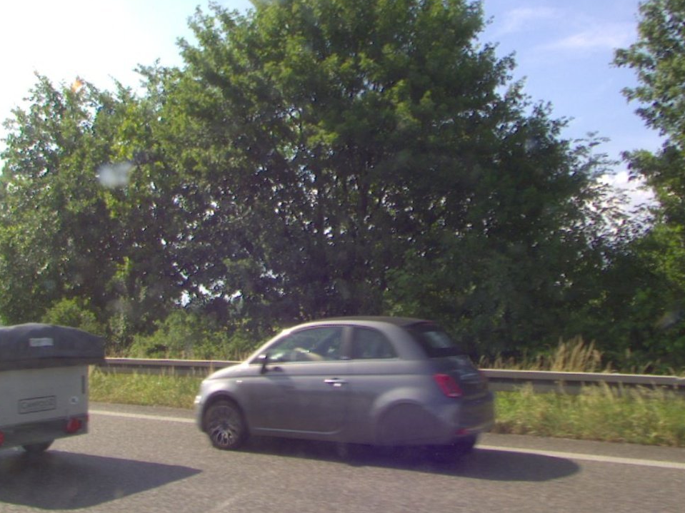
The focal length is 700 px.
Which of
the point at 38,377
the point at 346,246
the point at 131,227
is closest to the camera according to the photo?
the point at 38,377

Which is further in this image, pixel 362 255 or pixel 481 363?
pixel 362 255

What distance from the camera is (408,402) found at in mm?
6901

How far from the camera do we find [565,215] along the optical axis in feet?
43.9

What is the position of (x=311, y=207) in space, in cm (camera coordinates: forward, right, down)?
(1672, -75, -111)

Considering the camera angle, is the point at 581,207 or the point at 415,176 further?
the point at 415,176

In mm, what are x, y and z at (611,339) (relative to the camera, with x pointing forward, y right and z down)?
(12733, 4722, 1428)

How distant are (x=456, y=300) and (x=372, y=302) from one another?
1.99 meters

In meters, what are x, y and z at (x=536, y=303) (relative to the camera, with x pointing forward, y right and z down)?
(14.14, 3.79, 0.91)

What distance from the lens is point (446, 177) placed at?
14101 mm

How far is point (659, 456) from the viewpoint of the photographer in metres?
7.94

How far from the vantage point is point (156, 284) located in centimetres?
1938

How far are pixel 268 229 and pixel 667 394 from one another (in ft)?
32.7

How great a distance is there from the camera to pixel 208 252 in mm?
17897

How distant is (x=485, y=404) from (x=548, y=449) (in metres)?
2.21

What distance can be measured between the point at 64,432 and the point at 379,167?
8760 mm

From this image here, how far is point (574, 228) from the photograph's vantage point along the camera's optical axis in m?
12.7

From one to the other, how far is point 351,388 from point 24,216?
19.0 meters

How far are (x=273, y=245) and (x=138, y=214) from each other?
547cm

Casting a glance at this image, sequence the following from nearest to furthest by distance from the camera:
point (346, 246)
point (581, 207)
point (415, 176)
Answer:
point (581, 207)
point (415, 176)
point (346, 246)

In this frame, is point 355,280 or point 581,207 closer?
point 581,207

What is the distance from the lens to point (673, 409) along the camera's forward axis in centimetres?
908

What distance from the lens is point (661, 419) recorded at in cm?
901
